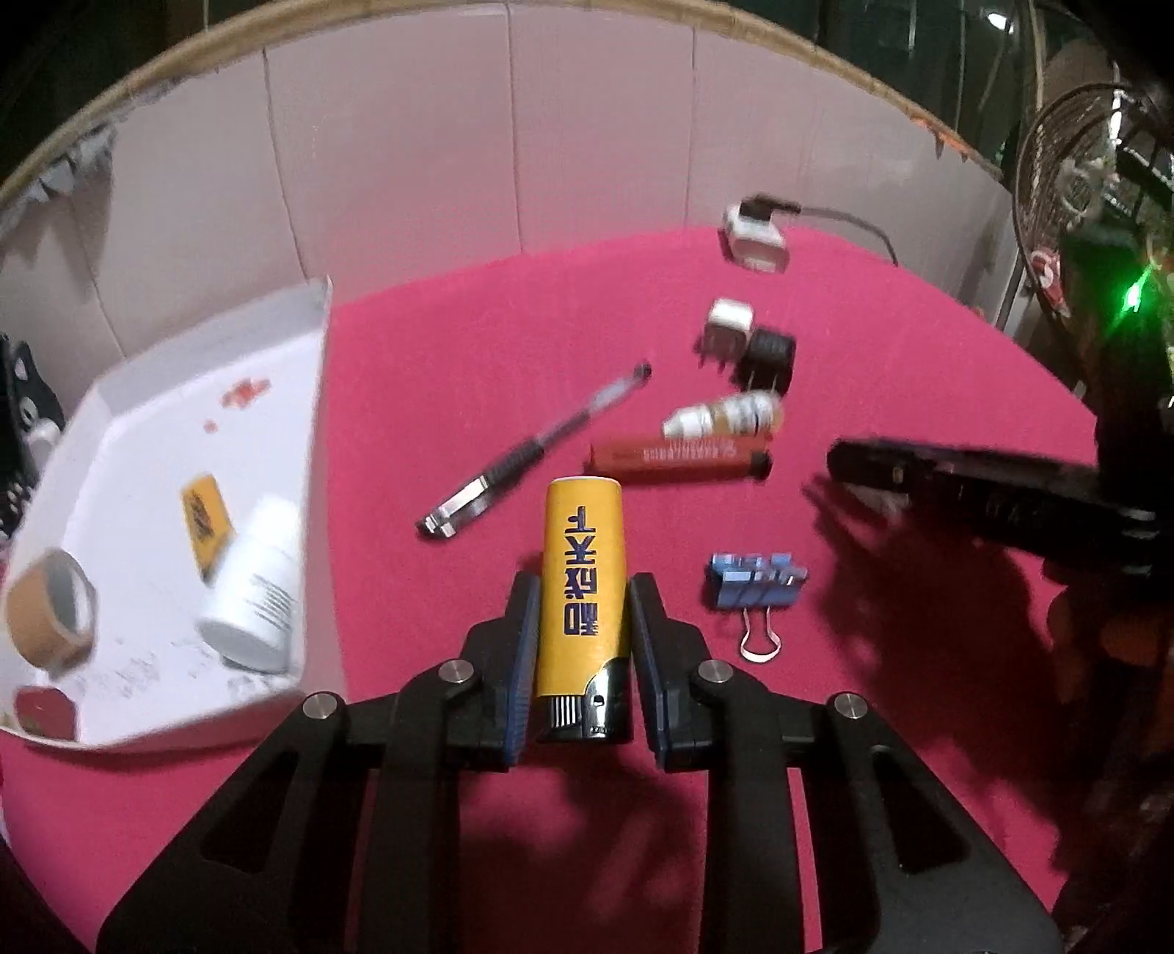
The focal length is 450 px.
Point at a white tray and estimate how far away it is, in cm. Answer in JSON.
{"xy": [316, 412], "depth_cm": 17.6}
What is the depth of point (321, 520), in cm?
15.8
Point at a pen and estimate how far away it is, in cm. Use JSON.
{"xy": [536, 452], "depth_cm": 19.8}
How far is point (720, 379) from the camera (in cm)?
24.6
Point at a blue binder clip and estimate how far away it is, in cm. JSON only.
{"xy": [756, 580], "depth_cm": 14.3}
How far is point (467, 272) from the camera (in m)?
0.357
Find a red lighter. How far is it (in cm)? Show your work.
Pixel: (679, 459)
Edge pixels: (584, 463), (771, 456)
Apparent span = √((771 - 584)² + (463 - 456)²) = 187 px
Physical span ≈ 8.2 cm
Distance from the camera = focal length · physical span / apparent span = 450 · 8.2 / 187 = 19.7 cm
